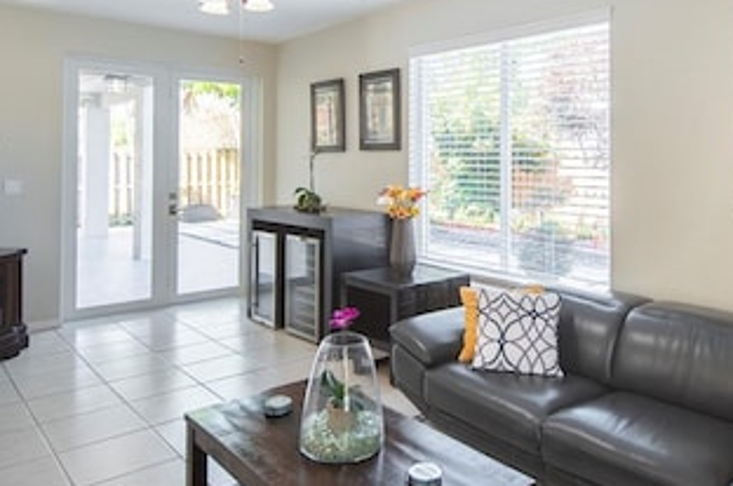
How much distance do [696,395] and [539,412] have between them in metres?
0.66

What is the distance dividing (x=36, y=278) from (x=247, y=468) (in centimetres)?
406

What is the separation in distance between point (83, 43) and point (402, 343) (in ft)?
13.2

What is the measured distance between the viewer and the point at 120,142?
584cm

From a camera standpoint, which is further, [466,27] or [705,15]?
[466,27]

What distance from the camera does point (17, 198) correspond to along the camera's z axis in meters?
5.32

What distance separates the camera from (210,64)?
5.99 metres

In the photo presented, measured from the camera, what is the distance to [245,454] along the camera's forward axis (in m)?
2.24

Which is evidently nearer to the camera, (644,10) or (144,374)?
(644,10)

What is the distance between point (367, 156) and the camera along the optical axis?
5171 millimetres

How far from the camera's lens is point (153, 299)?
611cm

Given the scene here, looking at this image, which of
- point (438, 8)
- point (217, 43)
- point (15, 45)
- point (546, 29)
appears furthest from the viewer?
point (217, 43)

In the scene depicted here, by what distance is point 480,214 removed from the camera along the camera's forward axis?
418 centimetres

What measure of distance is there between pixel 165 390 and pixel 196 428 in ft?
5.62

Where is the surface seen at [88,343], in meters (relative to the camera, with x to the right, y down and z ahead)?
(-2.08, 0.71, 5.14)

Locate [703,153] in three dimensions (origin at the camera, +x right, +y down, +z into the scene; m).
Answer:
(1.70, -0.44, 2.78)

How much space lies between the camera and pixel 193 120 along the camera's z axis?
6.06 meters

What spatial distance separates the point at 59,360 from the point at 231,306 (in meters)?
1.67

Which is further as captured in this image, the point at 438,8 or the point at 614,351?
the point at 438,8

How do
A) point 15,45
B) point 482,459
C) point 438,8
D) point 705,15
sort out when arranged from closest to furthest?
point 482,459
point 705,15
point 438,8
point 15,45

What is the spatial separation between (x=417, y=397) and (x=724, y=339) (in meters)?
1.54

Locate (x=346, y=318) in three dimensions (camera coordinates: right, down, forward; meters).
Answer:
(-0.05, 0.25, 2.25)

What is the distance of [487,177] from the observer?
13.4ft
